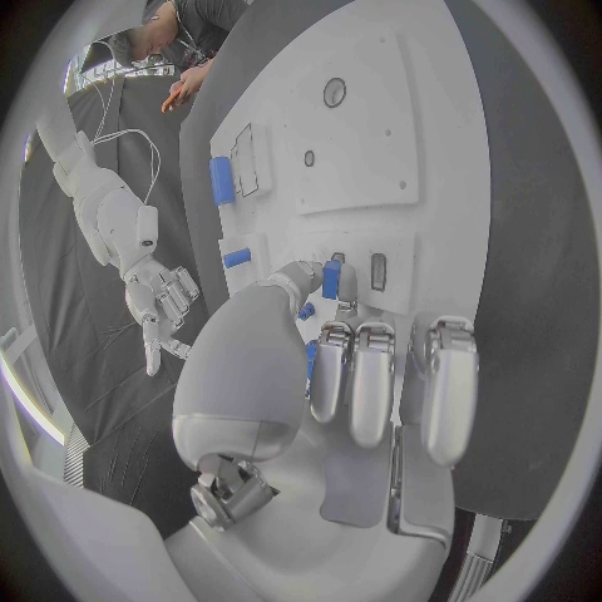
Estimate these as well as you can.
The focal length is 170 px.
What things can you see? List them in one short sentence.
I can see two robot hands, a person, white boards with cut-outs, several blue pieces, a white table and dark cloth.
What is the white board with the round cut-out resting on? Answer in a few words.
On the white table.
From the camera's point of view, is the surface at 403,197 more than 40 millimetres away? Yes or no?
yes
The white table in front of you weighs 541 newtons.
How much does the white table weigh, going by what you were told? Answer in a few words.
541 newtons.
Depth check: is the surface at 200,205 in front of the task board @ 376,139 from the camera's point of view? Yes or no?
no
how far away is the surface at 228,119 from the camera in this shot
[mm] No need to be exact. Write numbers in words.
two hundred six millimetres
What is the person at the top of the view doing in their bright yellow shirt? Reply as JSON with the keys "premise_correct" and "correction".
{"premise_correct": false, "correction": "The person's shirt is dark, not bright yellow; they are looking down with their hands in front of them."}
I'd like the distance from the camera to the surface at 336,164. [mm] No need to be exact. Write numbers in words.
one hundred twenty millimetres
